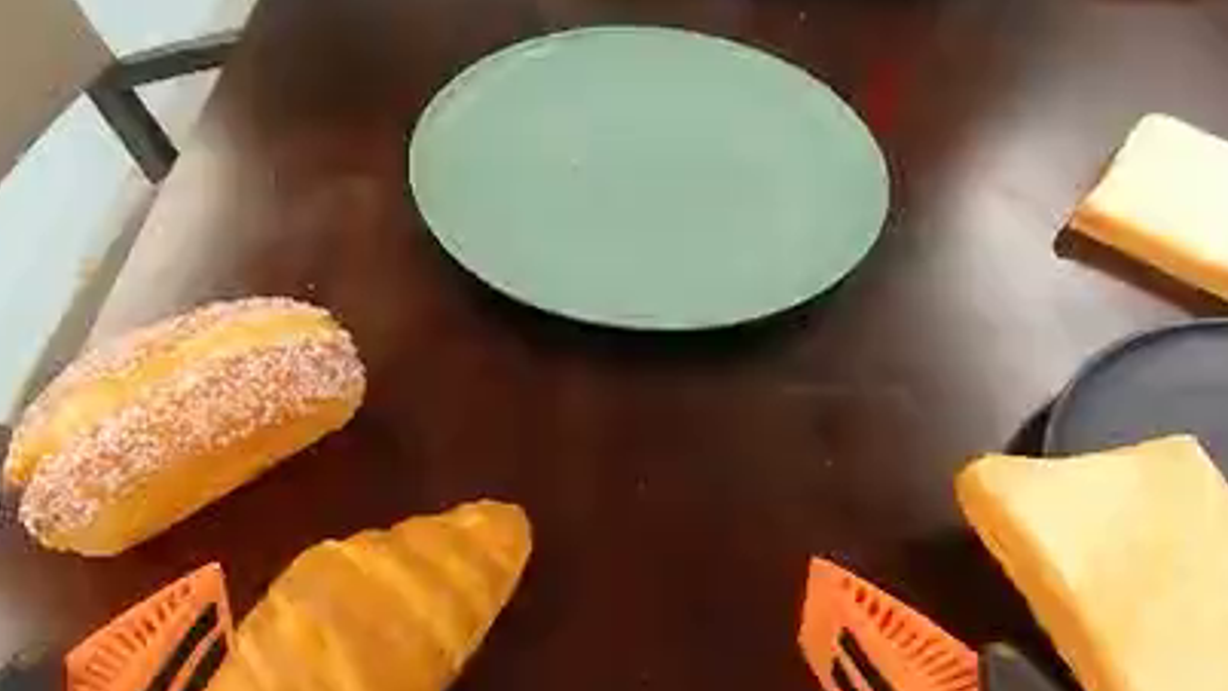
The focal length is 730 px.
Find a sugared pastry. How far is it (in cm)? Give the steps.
Location: (187, 429)
Edges: (16, 507), (335, 320)
Size in pixels = sqrt((335 - 16)^2 + (507 - 320)^2) = 370 px
True size ≈ 13.1 cm
Distance from the camera = focal length * true size / size in pixels = 730 * 13.1 / 370 = 25.8 cm
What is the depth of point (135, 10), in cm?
187.5
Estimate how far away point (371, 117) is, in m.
0.44
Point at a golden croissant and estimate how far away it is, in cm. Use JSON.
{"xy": [352, 658], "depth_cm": 22.0}
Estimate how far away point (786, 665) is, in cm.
26.0
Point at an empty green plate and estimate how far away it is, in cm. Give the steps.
Location: (652, 181)
Edges: (410, 178), (887, 178)
Size in pixels = 887 - 410 = 477 px
True size ≈ 25.0 cm
Distance from the camera = focal length * true size / size in pixels = 730 * 25.0 / 477 = 38.3 cm
